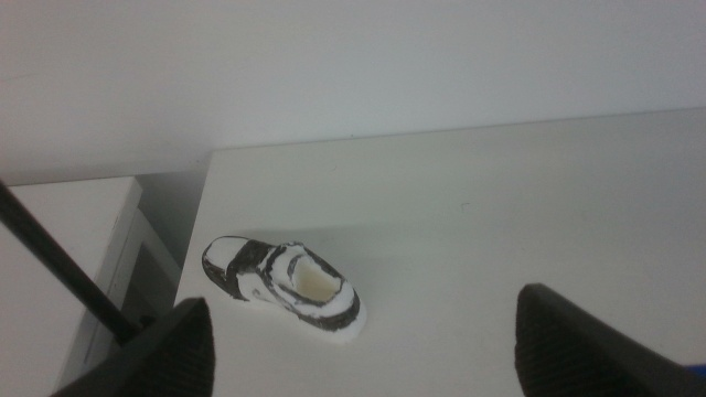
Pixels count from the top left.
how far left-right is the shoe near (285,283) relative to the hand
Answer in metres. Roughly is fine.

0.06 m to the left

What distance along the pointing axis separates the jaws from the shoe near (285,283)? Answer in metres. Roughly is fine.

0.24 m

